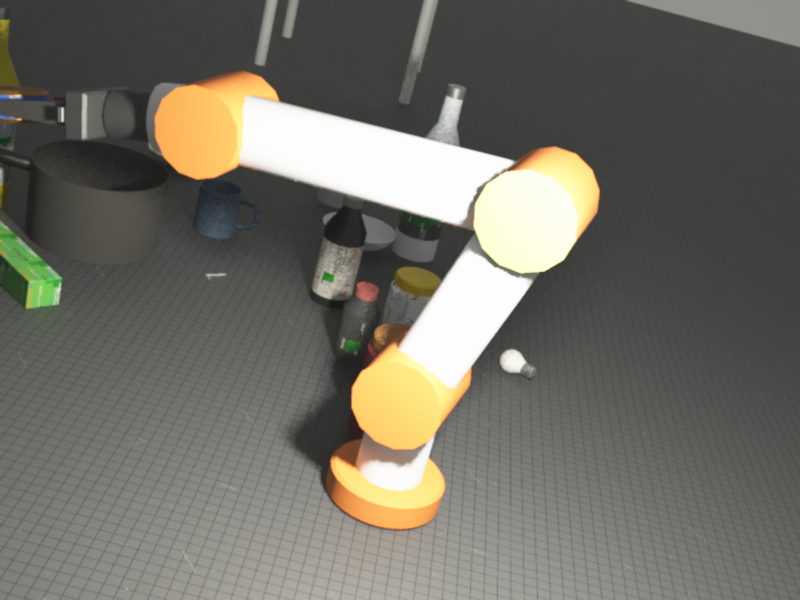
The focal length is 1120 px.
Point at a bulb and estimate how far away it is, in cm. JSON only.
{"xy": [516, 363], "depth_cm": 160.9}
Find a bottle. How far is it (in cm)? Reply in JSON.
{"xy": [339, 255], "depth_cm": 164.1}
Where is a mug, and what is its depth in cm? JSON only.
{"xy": [221, 209], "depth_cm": 178.5}
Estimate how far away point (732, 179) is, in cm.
297.2
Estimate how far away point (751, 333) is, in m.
2.004
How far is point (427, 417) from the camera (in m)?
1.158
